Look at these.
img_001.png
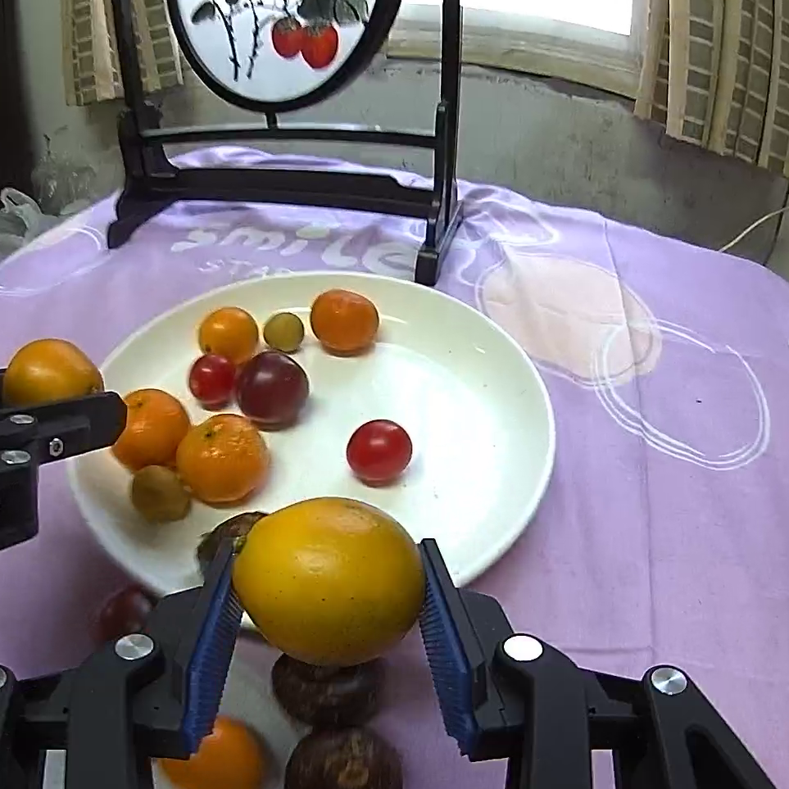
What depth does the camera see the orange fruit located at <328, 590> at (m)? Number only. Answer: 0.093
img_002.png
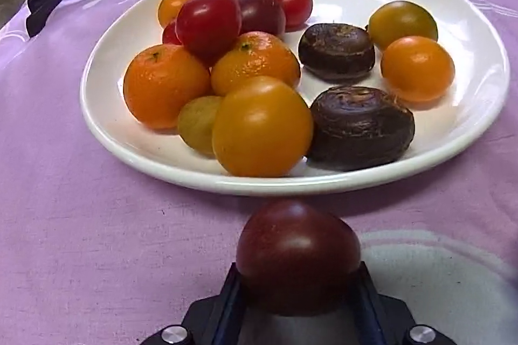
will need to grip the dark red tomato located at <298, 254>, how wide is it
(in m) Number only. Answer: 0.037
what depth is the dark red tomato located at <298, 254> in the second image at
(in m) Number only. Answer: 0.095
